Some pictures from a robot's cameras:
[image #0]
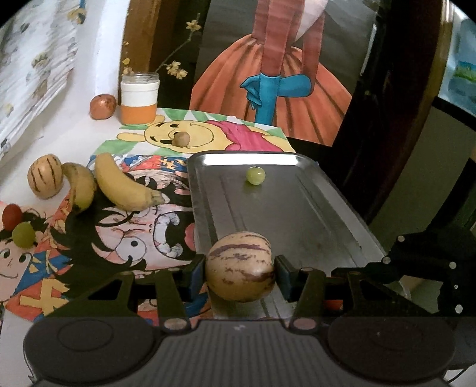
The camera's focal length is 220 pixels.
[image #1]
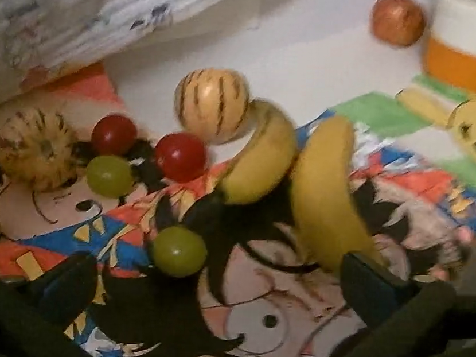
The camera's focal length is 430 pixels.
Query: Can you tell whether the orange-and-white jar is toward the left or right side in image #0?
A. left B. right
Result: A
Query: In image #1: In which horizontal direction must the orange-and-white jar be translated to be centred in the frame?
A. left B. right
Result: A
